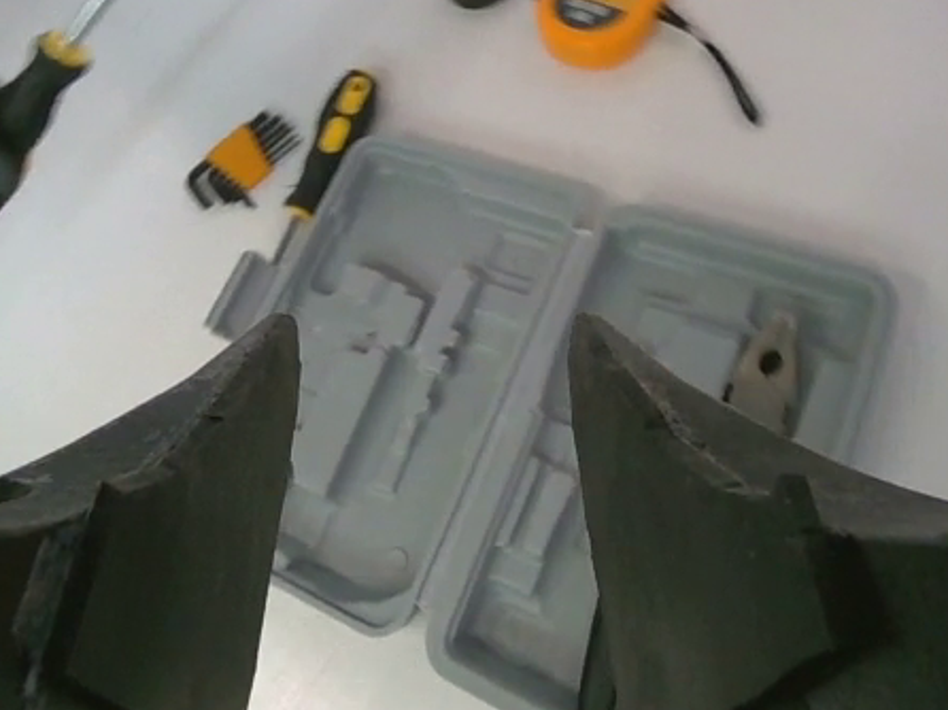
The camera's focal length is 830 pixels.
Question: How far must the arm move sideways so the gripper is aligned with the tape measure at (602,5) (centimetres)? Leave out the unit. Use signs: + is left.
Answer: -8.3

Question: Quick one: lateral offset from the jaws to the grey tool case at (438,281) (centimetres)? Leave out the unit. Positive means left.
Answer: -0.1

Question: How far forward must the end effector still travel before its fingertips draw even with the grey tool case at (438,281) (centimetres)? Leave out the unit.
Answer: 14.6

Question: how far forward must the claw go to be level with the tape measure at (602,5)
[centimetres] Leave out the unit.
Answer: 26.7

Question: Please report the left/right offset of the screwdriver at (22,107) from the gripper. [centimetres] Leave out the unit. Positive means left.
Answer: +13.3

